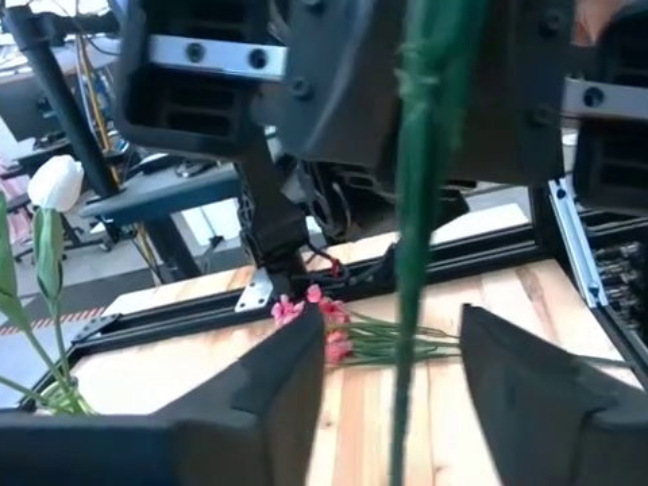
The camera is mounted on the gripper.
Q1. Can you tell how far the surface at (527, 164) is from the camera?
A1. I'd estimate 0.107 meters.

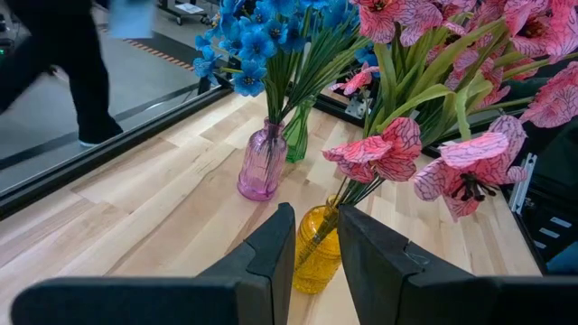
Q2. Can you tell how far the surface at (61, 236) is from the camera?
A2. I'd estimate 0.329 meters.

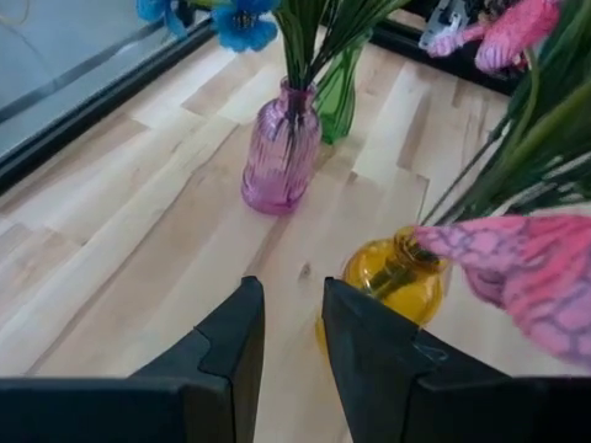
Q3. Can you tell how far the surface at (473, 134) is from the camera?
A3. I'd estimate 0.561 meters.

